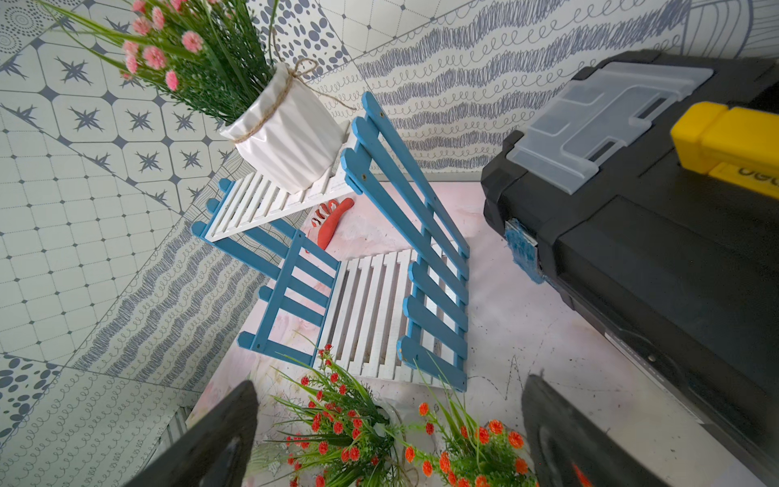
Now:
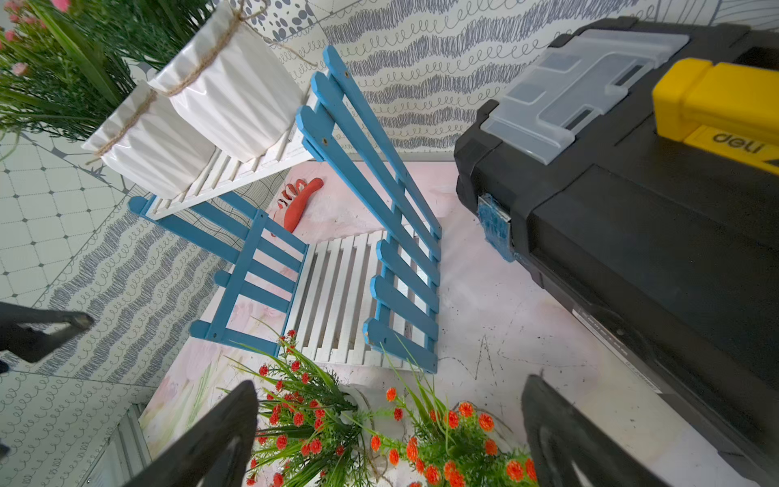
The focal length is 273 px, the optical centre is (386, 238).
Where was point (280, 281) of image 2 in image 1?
[315, 295]
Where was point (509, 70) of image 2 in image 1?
[534, 97]
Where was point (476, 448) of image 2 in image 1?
[506, 466]
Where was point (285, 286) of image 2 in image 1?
[318, 301]
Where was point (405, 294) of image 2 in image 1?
[434, 312]
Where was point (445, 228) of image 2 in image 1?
[473, 248]
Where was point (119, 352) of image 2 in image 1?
[170, 358]
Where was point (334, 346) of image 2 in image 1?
[365, 360]
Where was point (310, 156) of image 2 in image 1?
[351, 190]
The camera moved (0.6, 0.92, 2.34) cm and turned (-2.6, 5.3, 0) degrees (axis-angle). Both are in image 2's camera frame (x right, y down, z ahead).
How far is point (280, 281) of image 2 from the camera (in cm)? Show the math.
Same point in image 1: (315, 295)
Lens distortion: small
Without the rotation = (315, 295) rotated by (2.6, -5.3, 0) degrees = (288, 284)
Disparity in x = 288 - 280 = 8 px, too small to triangulate
Depth by eye: about 50.9 cm
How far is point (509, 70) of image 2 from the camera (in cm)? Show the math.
Same point in image 1: (534, 97)
Lens distortion: small, but non-square pixels can throw off triangulation
Depth by eye: about 36.7 cm
